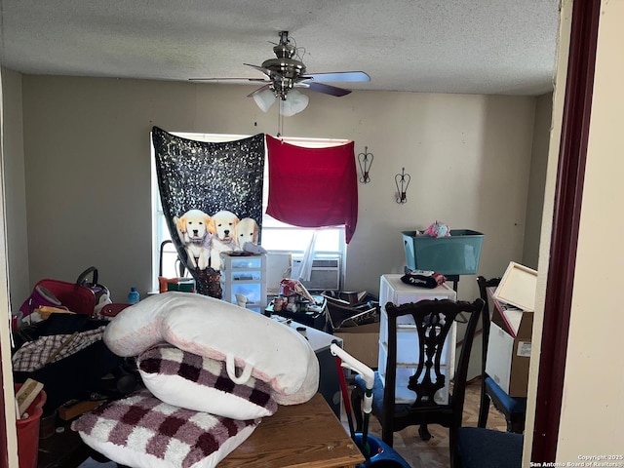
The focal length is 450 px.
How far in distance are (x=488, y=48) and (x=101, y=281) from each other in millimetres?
3292

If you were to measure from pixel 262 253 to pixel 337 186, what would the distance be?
2.98ft

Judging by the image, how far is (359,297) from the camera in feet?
12.5

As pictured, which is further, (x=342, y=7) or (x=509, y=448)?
(x=342, y=7)

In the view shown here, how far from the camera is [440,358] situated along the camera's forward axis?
2.20 metres

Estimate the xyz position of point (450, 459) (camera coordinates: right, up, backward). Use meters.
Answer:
(0.72, -1.16, -2.31)

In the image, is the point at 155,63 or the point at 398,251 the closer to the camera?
the point at 155,63

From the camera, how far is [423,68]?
3.02 meters

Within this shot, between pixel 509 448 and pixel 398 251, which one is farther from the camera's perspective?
pixel 398 251

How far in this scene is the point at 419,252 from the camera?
3461mm

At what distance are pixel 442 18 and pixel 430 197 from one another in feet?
6.60

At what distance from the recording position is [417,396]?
2.22 meters

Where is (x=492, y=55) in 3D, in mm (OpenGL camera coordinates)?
(1071, 1060, -2664)

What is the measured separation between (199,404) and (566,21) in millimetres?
1096

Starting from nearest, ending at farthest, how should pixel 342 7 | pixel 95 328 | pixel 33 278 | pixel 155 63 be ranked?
pixel 95 328 < pixel 342 7 < pixel 155 63 < pixel 33 278

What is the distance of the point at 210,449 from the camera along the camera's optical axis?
101 centimetres

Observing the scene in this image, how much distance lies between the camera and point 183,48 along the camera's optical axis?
264cm

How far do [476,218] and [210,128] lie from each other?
2.43 metres

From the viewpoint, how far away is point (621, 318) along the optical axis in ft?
2.56

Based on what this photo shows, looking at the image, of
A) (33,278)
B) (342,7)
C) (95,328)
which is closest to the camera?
(95,328)

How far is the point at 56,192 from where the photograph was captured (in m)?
3.59

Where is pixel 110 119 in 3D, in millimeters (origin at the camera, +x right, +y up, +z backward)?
(-1599, 910, -3572)

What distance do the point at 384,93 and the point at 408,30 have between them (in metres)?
1.52
